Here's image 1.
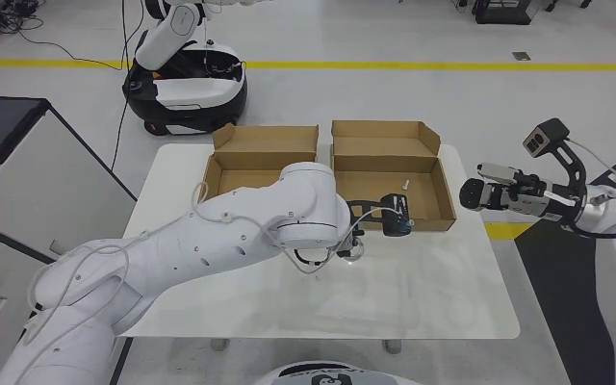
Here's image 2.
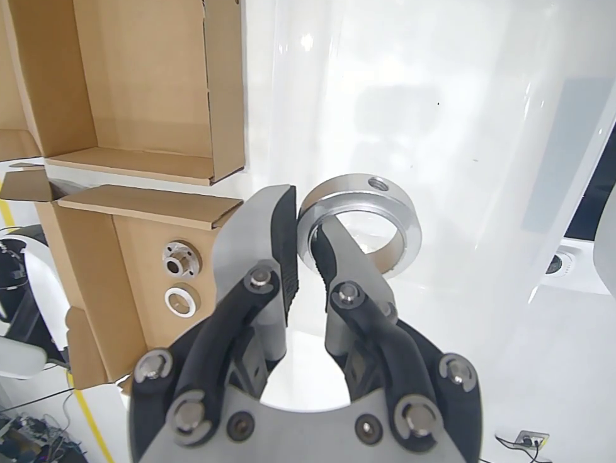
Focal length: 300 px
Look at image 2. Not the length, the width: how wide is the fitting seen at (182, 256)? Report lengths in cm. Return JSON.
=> {"estimate_cm": 4.6}
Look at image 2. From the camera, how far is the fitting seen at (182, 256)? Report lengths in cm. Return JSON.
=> {"estimate_cm": 38.5}
